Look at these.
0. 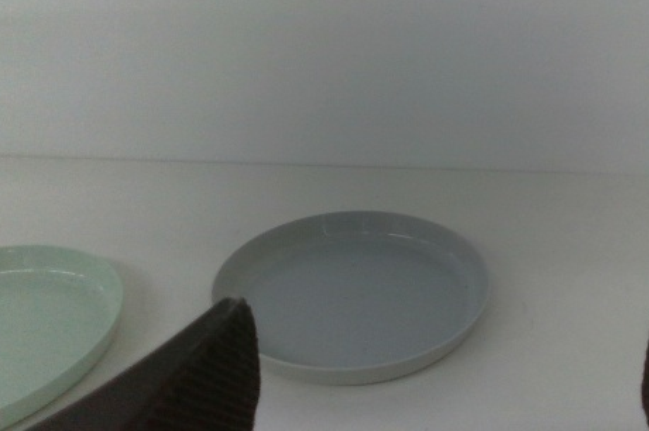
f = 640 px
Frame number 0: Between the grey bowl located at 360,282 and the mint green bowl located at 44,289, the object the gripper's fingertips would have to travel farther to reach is the mint green bowl.
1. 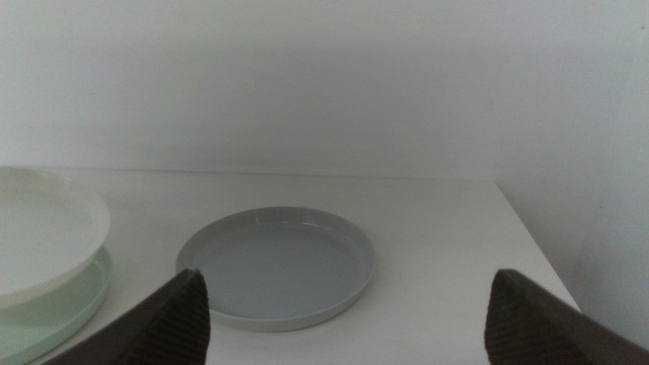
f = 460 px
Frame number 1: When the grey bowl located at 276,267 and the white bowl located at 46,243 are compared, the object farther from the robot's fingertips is the white bowl.
